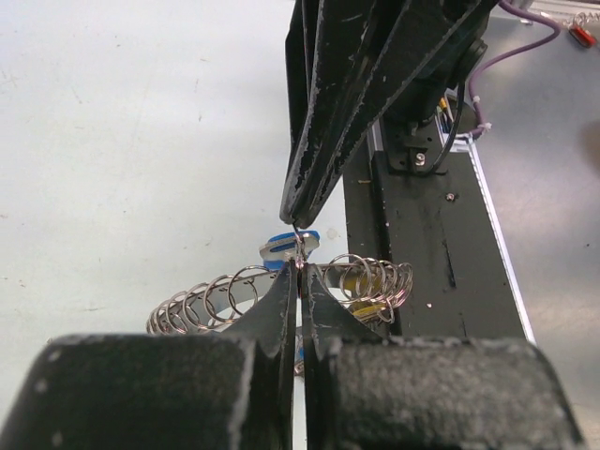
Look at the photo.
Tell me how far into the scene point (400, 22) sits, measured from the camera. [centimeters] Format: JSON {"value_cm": 9.4}
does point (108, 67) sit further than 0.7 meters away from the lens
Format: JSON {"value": false}
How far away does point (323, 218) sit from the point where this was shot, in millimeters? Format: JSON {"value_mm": 378}
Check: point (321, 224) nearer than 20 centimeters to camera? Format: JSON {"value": false}
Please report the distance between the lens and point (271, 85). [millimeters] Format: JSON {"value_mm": 464}
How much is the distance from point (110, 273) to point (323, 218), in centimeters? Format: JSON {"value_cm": 20.6}
